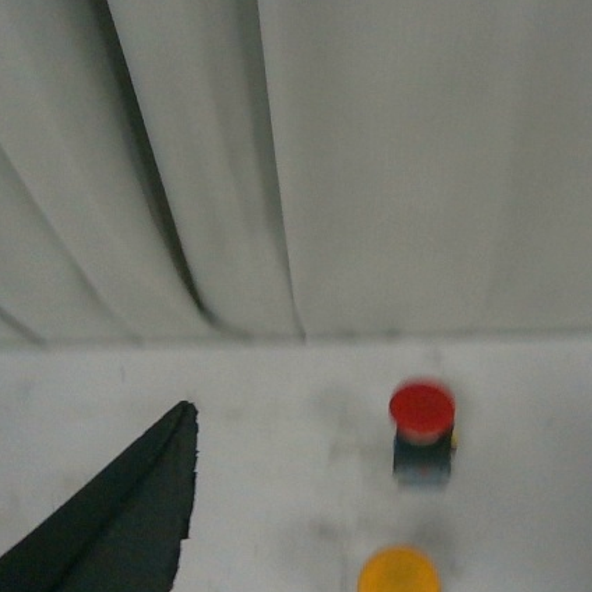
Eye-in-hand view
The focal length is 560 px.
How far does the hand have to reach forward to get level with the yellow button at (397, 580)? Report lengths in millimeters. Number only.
74

